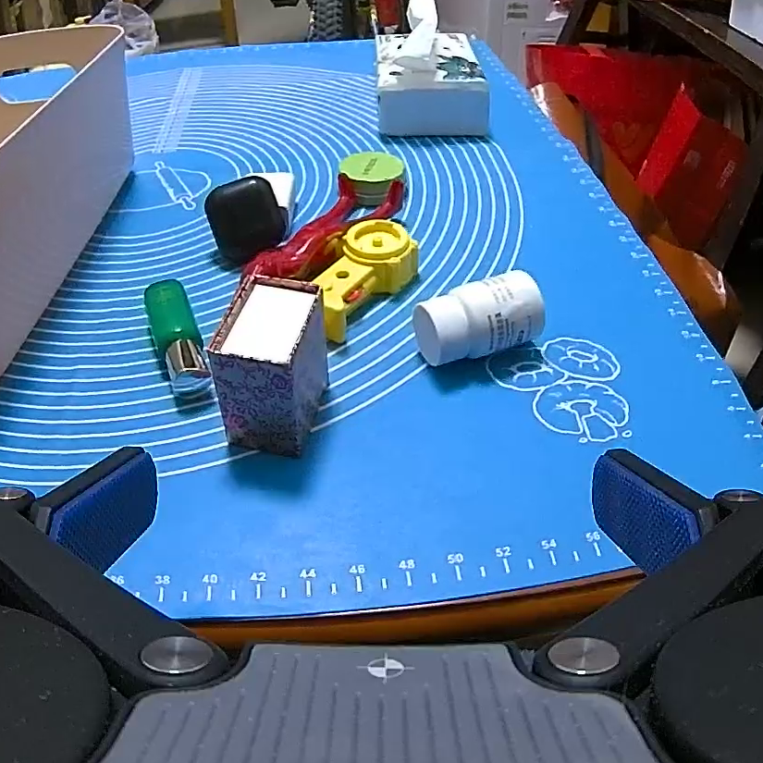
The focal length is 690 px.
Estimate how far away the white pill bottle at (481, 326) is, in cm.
34.0
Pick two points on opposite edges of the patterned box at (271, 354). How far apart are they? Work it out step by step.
Physical span ≈ 8.0 cm
Edges: (240, 447), (296, 281)
Span in pixels = √((296 − 240)² + (447 − 281)²) = 175 px
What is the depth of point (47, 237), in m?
0.368
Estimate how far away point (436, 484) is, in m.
0.296
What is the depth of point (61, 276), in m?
0.395
